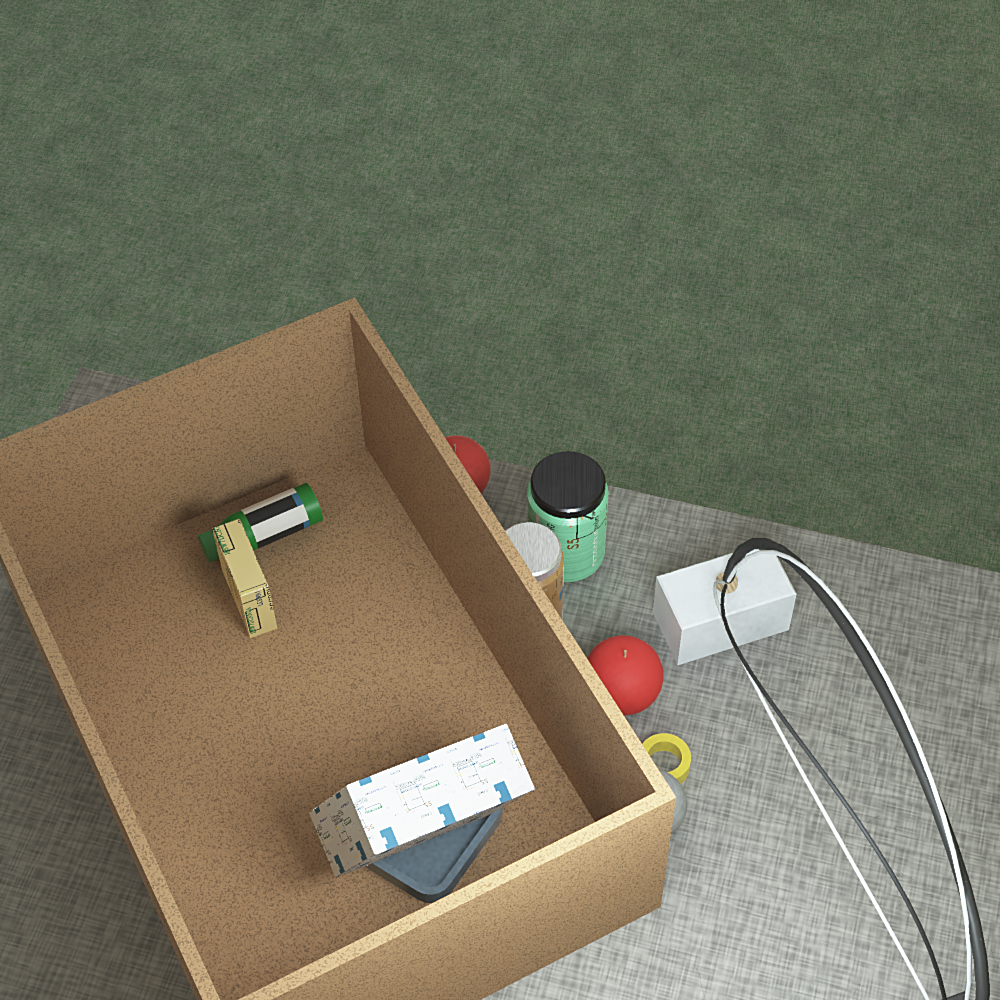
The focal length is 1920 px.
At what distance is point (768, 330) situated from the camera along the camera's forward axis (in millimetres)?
2986

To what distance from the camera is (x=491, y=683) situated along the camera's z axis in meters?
1.847

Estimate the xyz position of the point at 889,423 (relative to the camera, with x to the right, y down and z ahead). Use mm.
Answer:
(584, -115, 2879)

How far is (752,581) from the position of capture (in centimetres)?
183.0

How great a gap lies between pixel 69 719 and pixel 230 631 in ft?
0.574

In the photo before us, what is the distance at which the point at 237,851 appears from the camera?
175.0cm

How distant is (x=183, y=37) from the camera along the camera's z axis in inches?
133.38

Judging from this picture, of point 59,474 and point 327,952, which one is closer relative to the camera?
point 327,952

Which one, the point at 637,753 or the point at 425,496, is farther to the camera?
the point at 425,496

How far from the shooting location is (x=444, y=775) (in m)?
1.636

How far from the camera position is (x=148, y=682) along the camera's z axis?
1.852 meters

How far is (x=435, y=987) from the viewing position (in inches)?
62.74

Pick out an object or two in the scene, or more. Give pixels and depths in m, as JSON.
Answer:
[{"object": "bottle", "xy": [271, 519], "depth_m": 1.912}, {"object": "box", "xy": [245, 578], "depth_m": 1.826}]

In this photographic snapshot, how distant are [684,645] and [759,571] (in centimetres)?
10.1

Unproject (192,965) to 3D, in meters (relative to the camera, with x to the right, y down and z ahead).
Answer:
(-0.234, 0.354, 1.461)

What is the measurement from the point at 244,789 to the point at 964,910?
2.165 ft

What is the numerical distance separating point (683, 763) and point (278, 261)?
1.540 m

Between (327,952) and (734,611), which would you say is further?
(734,611)
